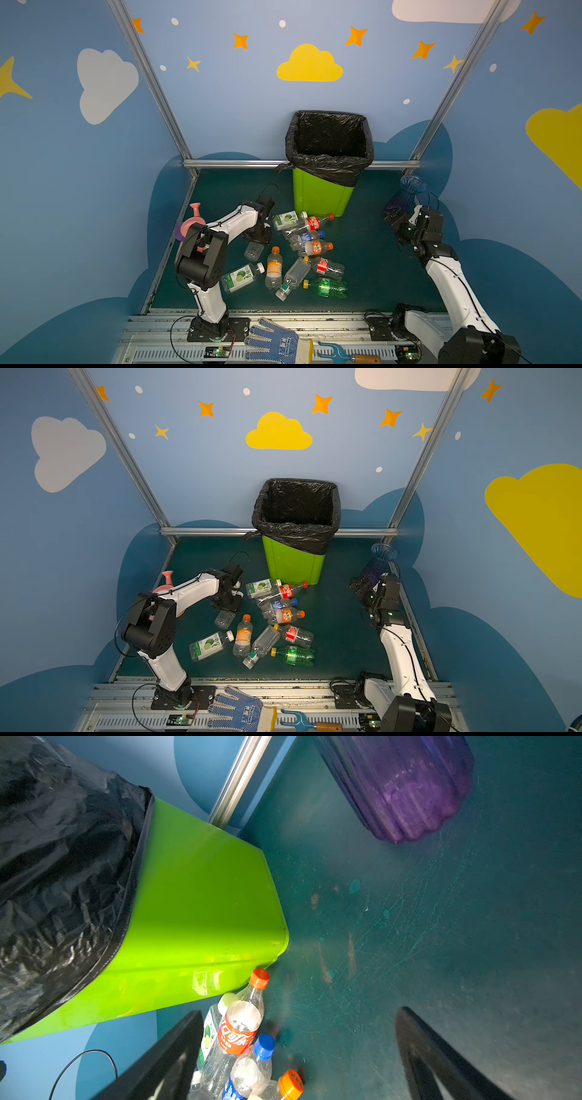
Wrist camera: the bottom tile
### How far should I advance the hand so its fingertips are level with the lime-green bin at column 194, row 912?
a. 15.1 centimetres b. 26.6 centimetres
a

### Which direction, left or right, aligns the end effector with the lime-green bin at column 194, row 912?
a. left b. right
a

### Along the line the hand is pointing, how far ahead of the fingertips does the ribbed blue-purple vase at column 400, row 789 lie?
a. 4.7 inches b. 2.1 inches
a

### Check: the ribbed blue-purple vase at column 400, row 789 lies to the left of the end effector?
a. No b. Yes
a

